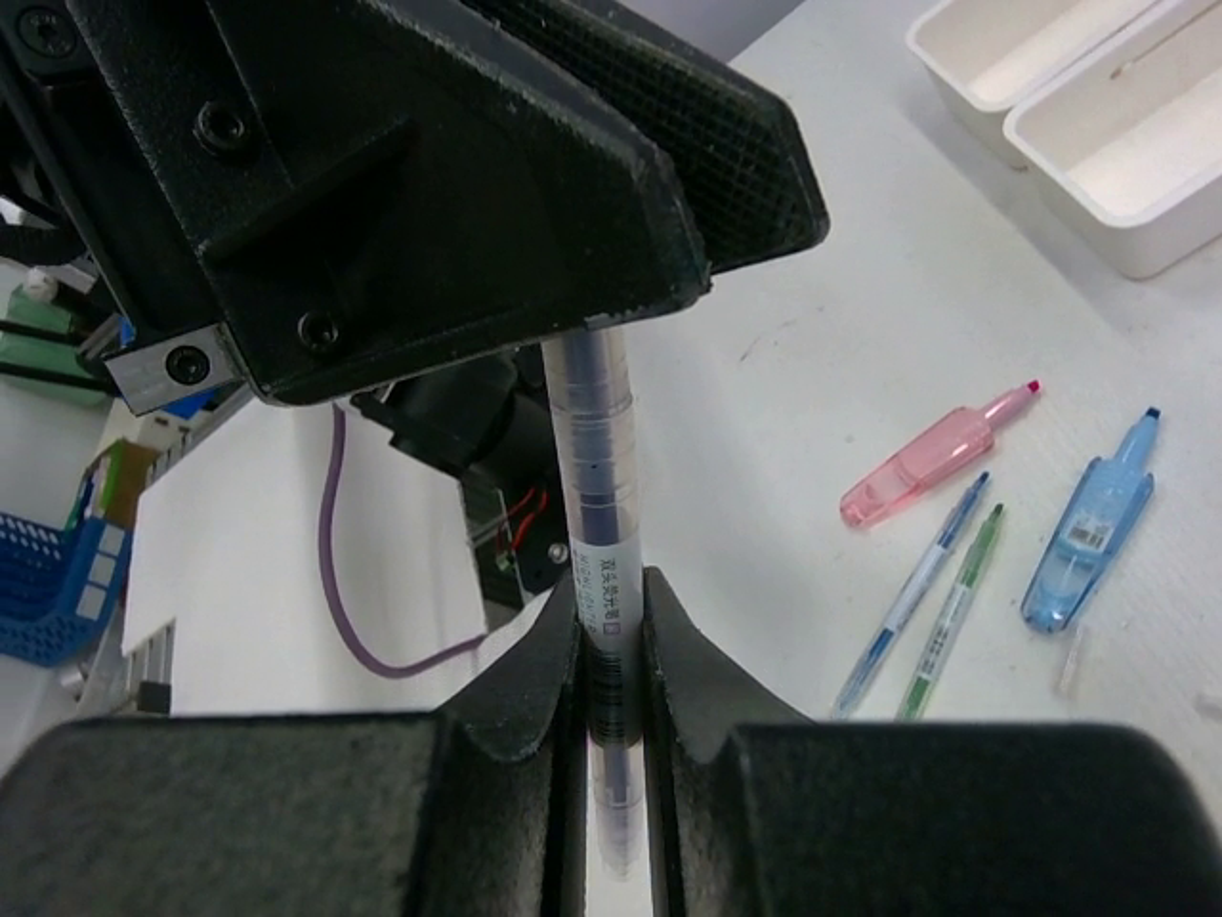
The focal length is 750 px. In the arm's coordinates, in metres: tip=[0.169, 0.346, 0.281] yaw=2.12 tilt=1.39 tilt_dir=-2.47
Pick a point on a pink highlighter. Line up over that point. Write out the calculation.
Pink highlighter: pixel (957, 440)
Where the gripper would land: (618, 560)
Offset right in the picture ~ 0.037 m
Offset up in the picture ~ 0.135 m
Picture right, in the arm's axes = (cos(yaw), sin(yaw)) = (cos(2.12), sin(2.12)) = (-0.522, 0.853)
Picture up, in the arm's axes = (-sin(yaw), cos(yaw)) = (-0.853, -0.522)
Move = offset right * picture right + offset up * picture up = 0.037 * (-0.522, 0.853) + 0.135 * (-0.853, -0.522) = (-0.134, -0.039) m
Goal = tip + move = (0.169, 0.346) + (-0.134, -0.039) = (0.035, 0.307) m
Length of the move = sqrt((-0.134)**2 + (-0.039)**2) = 0.140 m
Already lined up (within 0.02 m)? 0.140 >= 0.02, so no
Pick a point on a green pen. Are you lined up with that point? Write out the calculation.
Green pen: pixel (951, 616)
Where the gripper would land: (618, 560)
Offset right in the picture ~ 0.017 m
Offset up in the picture ~ 0.048 m (as if seen from straight overhead; perspective puts the point's pixel below the landing spot)
Picture right, in the arm's axes = (cos(yaw), sin(yaw)) = (cos(2.12), sin(2.12)) = (-0.522, 0.853)
Picture up, in the arm's axes = (-sin(yaw), cos(yaw)) = (-0.853, -0.522)
Move = offset right * picture right + offset up * picture up = 0.017 * (-0.522, 0.853) + 0.048 * (-0.853, -0.522) = (-0.050, -0.011) m
Goal = tip + move = (0.169, 0.346) + (-0.050, -0.011) = (0.119, 0.335) m
Length of the move = sqrt((-0.050)**2 + (-0.011)**2) = 0.051 m
Lined up (within 0.02 m)? 0.051 >= 0.02, so no
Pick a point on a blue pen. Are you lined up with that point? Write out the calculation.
Blue pen: pixel (1114, 491)
Where the gripper would land: (618, 560)
Offset right in the picture ~ 0.095 m
Offset up in the picture ~ 0.091 m
Picture right, in the arm's axes = (cos(yaw), sin(yaw)) = (cos(2.12), sin(2.12)) = (-0.522, 0.853)
Picture up, in the arm's axes = (-sin(yaw), cos(yaw)) = (-0.853, -0.522)
Move = offset right * picture right + offset up * picture up = 0.095 * (-0.522, 0.853) + 0.091 * (-0.853, -0.522) = (-0.127, 0.034) m
Goal = tip + move = (0.169, 0.346) + (-0.127, 0.034) = (0.042, 0.380) m
Length of the move = sqrt((-0.127)**2 + 0.034**2) = 0.131 m
Lined up (within 0.02 m)? 0.131 >= 0.02, so no
